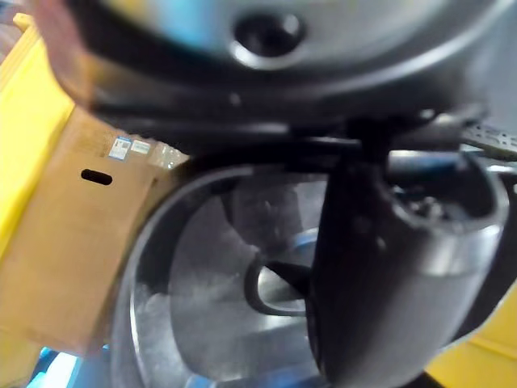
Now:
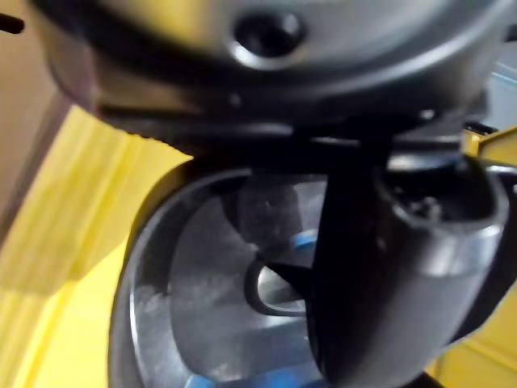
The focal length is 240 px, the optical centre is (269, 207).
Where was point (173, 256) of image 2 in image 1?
on the gripper
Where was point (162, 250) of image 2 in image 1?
on the gripper
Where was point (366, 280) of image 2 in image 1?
on the gripper
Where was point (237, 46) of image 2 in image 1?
moved
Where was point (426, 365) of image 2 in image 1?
on the gripper
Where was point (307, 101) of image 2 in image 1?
on the gripper
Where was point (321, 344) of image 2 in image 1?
on the gripper
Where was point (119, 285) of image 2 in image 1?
on the gripper
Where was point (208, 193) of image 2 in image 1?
on the gripper
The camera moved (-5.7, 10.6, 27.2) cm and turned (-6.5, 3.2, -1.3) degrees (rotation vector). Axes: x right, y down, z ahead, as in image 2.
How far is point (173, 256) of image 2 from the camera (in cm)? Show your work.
Same point in image 1: it moves with the camera, so can't triangulate
Estimated depth ≈ 8.5 cm
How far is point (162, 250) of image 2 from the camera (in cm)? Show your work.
Same point in image 1: it moves with the camera, so can't triangulate
Estimated depth ≈ 7.9 cm
